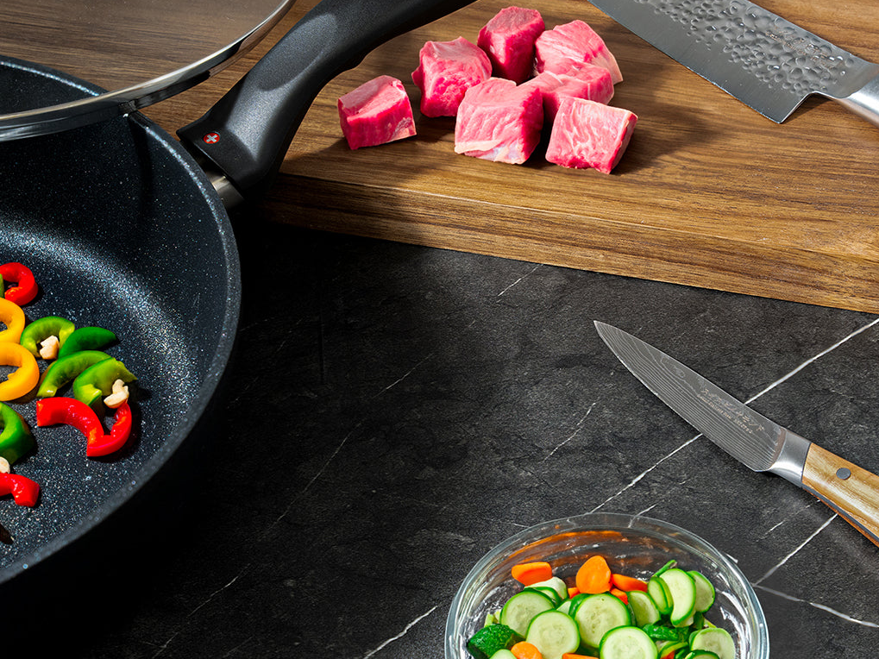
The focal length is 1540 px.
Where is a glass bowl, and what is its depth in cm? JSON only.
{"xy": [628, 560], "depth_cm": 58.2}
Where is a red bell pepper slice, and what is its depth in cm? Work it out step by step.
Position in the image: (86, 423)
Opposite edges: (36, 404), (128, 436)
Apparent size = sqrt((128 - 36)**2 + (436 - 404)**2) = 97 px
Physical size ~ 3.9 cm
Distance = focal length * physical size / apparent size = 1540 * 3.9 / 97 = 61.9 cm
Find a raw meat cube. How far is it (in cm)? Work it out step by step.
Position in the image: (499, 121)
Opposite edges: (454, 147), (542, 97)
Apparent size = sqrt((542 - 454)**2 + (147 - 97)**2) = 101 px
Physical size ~ 4.6 cm
Distance = focal length * physical size / apparent size = 1540 * 4.6 / 101 = 70.1 cm
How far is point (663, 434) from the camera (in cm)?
63.7
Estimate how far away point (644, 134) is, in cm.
73.5
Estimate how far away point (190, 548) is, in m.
0.604
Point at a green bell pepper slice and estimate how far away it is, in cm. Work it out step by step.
Position in the image: (67, 372)
Opposite edges: (36, 392), (103, 352)
Apparent size = sqrt((103 - 36)**2 + (392 - 352)**2) = 78 px
Physical size ~ 3.2 cm
Distance = focal length * physical size / apparent size = 1540 * 3.2 / 78 = 63.2 cm
